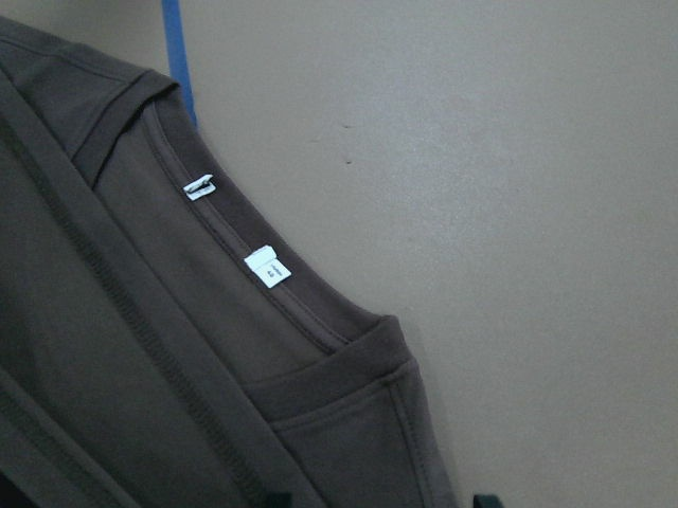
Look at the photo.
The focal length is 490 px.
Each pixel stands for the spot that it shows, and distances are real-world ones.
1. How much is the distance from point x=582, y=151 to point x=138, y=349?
22.4 cm
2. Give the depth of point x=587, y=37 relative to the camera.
I'd estimate 26.4 cm.
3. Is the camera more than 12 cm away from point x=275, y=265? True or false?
true
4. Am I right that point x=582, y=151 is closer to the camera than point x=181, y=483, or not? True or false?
false
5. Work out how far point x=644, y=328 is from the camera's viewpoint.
Approximately 20.2 cm.
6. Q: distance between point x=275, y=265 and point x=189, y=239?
Somewhere around 4.4 cm.
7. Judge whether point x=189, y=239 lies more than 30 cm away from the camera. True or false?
false
